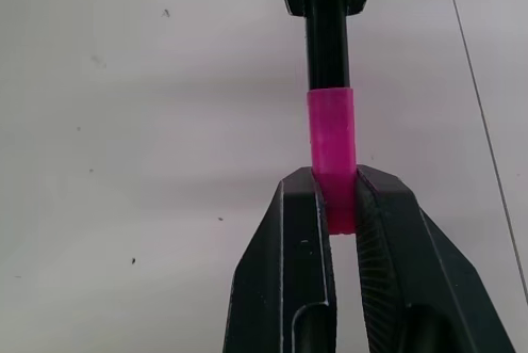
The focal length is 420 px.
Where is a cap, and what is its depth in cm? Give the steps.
Pixel: (331, 157)
Endpoints: (330, 89), (338, 232)
Size in the image = √((338 - 330)² + (232 - 89)²) = 143 px
Actual size ≈ 3.2 cm
Depth = focal length × actual size / size in the image = 420 × 3.2 / 143 = 9.4 cm
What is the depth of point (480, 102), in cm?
24.2
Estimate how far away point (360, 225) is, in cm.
8.5
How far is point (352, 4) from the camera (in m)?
0.094
